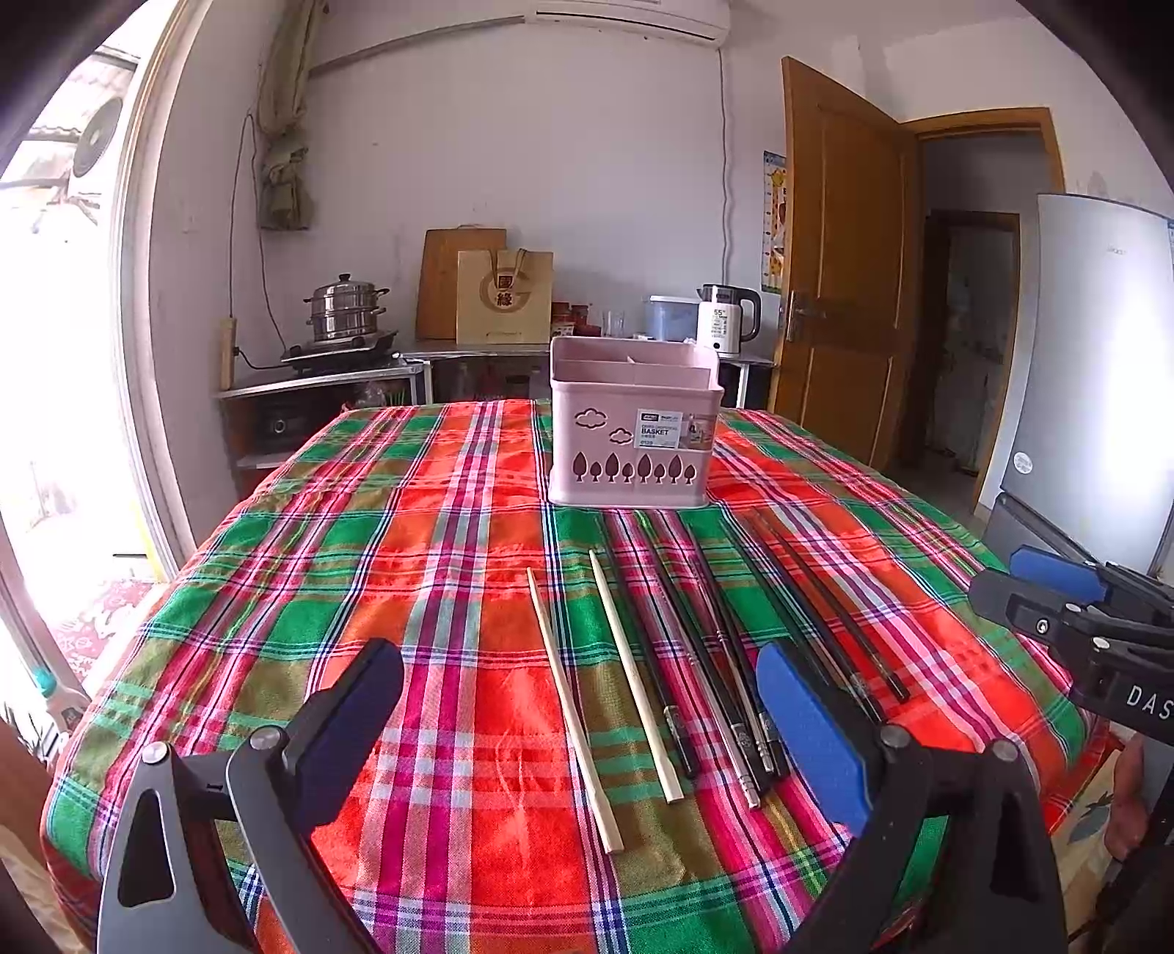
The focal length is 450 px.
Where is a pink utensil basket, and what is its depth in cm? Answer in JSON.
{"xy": [633, 405], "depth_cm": 36.2}
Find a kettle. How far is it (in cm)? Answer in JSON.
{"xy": [719, 316], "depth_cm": 127.4}
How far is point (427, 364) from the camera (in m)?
1.206
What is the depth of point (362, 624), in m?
0.244
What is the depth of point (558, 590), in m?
0.289
